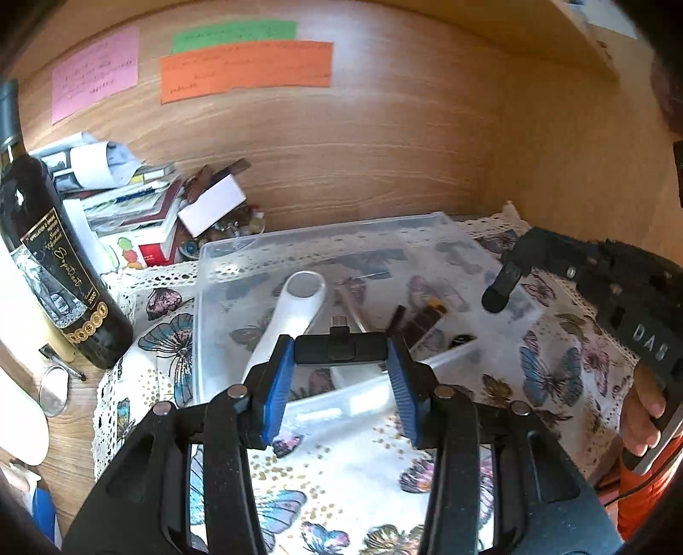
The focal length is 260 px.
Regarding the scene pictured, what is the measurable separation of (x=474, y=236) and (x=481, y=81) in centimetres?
26.5

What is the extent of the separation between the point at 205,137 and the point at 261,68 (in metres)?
0.105

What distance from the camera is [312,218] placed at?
0.376 meters

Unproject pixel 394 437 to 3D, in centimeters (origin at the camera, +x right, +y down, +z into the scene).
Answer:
(3.9, 11.9, 16.4)

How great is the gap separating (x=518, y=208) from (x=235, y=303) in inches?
17.61

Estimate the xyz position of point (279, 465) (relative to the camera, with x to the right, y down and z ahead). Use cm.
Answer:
(-4.3, 13.0, 14.1)

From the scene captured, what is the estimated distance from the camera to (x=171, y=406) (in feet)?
0.213

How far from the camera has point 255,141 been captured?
27.8cm

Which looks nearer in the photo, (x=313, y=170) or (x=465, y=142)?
(x=313, y=170)

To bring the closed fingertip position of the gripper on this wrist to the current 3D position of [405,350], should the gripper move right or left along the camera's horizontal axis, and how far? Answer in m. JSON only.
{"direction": "right", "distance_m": 0.026}

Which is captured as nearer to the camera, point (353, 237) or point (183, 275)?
point (183, 275)

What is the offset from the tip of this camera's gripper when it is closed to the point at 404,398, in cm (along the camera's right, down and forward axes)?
(2.2, 0.8, -4.8)

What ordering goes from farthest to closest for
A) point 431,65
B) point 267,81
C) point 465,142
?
point 465,142, point 431,65, point 267,81

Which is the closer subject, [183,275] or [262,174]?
[183,275]

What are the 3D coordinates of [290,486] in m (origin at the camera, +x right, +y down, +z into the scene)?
(-0.034, 0.141, 0.131)

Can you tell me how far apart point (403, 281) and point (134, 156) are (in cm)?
36.2

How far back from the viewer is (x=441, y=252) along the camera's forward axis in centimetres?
34.3

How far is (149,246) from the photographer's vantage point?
0.204m

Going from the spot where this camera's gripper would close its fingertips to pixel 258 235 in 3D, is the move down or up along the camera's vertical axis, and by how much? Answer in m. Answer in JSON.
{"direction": "up", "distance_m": 0.070}

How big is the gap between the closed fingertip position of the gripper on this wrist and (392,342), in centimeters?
3.2

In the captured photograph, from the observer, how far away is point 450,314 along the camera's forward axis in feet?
0.849

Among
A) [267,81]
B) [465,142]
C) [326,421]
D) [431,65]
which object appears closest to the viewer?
[326,421]

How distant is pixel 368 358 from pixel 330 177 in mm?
293

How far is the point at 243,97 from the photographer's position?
0.235m

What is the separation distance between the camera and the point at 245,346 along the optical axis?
215 millimetres

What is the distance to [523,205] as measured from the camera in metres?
0.350

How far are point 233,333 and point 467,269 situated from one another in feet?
0.949
